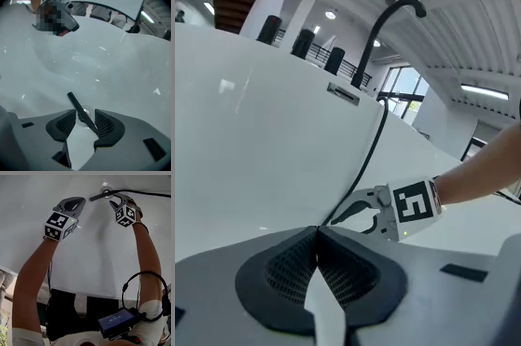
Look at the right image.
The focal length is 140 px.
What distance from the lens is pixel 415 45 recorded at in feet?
8.577

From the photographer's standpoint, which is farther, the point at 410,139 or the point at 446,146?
the point at 446,146

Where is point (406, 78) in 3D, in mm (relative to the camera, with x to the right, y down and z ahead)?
(3282, -4755, 6446)

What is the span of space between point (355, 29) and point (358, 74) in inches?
330.53

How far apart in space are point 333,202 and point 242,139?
0.349 m

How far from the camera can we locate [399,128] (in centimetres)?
55.2

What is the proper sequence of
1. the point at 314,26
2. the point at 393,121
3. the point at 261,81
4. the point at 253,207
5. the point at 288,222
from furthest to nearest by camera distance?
the point at 314,26, the point at 393,121, the point at 288,222, the point at 253,207, the point at 261,81

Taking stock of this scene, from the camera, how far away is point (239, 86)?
22.3 centimetres

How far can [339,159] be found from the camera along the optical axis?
443 mm

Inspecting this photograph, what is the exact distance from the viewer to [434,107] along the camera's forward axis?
5.035 metres

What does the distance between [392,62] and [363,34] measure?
220.7 cm

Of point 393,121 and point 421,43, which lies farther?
point 421,43

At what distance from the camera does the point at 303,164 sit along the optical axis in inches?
15.12

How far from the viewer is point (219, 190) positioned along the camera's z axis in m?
0.274

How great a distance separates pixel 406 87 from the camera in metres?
6.428

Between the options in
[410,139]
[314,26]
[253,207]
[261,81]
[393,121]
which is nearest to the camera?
[261,81]

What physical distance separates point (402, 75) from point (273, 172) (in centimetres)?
874.8

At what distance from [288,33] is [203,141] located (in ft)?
9.539

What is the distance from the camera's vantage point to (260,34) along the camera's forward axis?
203 mm

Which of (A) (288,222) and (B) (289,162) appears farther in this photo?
(A) (288,222)

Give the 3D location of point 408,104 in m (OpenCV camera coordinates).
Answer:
(3.026, -3.163, 6.326)

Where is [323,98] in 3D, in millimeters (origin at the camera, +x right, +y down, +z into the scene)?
(-59, -201, 345)

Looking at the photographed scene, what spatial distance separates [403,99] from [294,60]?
7.703 m
